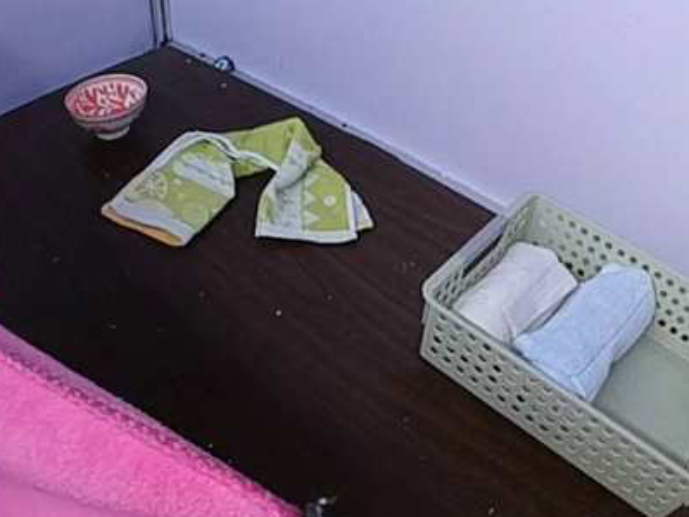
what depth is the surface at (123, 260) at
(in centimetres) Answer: 58.6 centimetres
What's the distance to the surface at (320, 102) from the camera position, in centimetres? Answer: 84.5 centimetres
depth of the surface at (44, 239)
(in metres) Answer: 0.596 metres
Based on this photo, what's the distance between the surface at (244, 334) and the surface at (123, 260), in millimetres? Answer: 165 millimetres
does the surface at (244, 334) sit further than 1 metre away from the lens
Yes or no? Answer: no
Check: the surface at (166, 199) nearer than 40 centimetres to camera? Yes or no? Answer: no
